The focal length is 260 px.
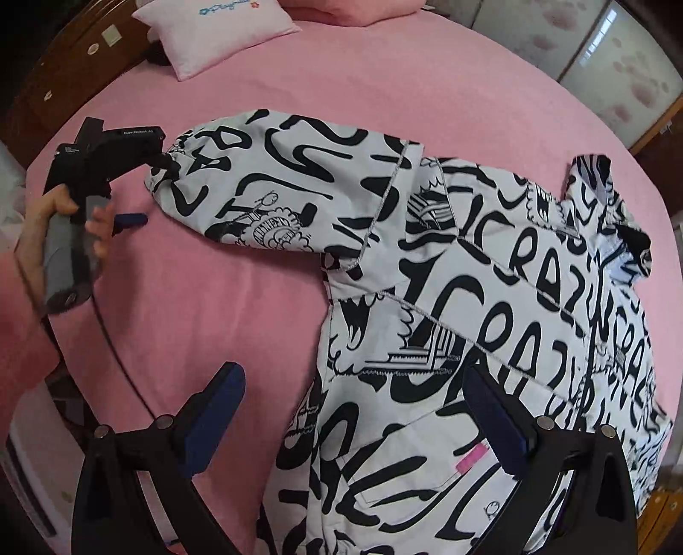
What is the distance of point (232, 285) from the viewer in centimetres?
25.6

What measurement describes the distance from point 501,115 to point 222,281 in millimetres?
596

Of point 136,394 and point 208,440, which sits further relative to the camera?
point 136,394

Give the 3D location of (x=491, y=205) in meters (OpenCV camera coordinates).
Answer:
(0.195, -0.114, 0.291)

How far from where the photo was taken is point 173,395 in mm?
220

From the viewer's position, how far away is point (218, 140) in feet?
0.928

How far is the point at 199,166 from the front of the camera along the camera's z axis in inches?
10.70

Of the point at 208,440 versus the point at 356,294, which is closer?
the point at 208,440

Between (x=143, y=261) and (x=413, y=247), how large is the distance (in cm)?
32.5

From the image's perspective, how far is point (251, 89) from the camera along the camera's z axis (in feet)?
1.163

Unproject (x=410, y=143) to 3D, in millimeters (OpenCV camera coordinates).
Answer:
(81, -180, 273)

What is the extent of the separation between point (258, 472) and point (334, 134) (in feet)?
1.278

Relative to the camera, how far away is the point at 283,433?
21.6 centimetres

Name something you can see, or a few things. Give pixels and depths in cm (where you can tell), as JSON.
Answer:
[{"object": "dark wooden headboard", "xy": [64, 72]}, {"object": "white hooded jacket", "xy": [490, 299], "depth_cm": 25.3}, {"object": "pink bed", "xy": [213, 308], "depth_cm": 24.9}, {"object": "white pillow", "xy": [213, 33]}]

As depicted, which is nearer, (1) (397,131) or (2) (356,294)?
(2) (356,294)

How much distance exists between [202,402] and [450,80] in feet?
2.203

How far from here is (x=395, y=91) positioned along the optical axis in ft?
1.199

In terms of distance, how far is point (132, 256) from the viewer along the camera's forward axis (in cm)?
25.6
